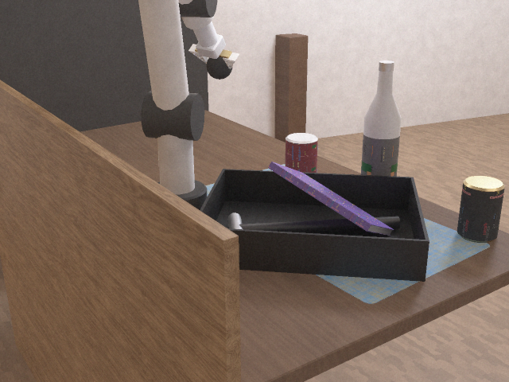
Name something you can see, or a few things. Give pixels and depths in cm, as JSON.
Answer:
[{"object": "ball", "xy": [218, 68], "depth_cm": 158.9}]

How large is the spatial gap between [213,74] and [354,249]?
71.7cm

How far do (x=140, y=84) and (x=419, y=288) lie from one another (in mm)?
1210

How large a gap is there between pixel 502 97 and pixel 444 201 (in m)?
1.80

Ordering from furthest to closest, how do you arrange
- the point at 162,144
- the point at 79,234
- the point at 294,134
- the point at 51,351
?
the point at 51,351
the point at 294,134
the point at 162,144
the point at 79,234

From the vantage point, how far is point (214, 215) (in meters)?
1.27

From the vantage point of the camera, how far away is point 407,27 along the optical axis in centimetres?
400.1

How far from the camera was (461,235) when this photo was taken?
1.22 m

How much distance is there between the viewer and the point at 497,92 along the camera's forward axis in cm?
446.1

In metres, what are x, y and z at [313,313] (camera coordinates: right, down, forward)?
(0.091, 0.188, 0.982)

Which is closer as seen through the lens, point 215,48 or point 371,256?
point 371,256

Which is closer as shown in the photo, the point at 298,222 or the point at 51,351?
the point at 298,222

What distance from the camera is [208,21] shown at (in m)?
1.46

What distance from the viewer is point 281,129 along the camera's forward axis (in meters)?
3.83

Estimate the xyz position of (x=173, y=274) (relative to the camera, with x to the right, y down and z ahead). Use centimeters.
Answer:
(-10.6, 10.9, 84.0)

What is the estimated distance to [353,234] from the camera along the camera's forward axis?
1231mm

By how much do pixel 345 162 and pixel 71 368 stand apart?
241.1cm

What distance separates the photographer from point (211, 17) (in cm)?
143.0
